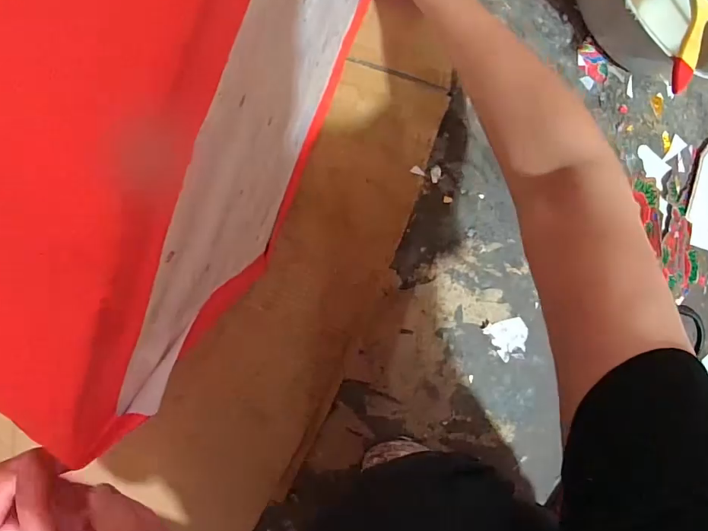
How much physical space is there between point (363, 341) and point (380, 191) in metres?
0.157

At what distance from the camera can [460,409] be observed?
0.504 metres

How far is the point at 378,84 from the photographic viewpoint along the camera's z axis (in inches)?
17.82

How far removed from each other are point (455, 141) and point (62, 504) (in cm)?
44.9

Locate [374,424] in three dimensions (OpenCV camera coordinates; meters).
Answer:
(0.029, 0.178, 0.508)

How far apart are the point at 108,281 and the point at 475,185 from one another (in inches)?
16.00

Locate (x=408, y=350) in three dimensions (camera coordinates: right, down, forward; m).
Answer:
(0.060, 0.090, 0.494)

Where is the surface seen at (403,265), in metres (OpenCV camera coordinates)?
(0.052, 0.000, 0.481)

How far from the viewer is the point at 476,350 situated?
1.620 ft

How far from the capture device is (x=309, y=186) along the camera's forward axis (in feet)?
1.541

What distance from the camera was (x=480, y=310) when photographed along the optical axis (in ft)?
1.599

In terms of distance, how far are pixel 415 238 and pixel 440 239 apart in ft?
0.084

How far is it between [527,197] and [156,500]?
563mm

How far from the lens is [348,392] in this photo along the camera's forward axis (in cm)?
50.5

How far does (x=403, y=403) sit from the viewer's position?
0.503 meters

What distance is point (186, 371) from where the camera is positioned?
0.497 m

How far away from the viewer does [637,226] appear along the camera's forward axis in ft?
0.747
